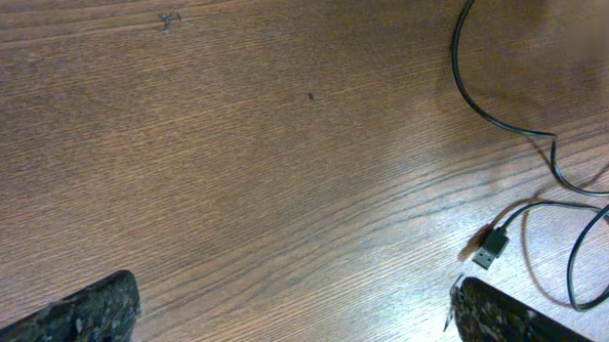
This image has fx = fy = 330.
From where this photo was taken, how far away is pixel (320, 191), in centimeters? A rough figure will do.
21 cm

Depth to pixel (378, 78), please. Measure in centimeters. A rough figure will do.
22 cm

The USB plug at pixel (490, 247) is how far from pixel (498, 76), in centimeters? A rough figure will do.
13 cm

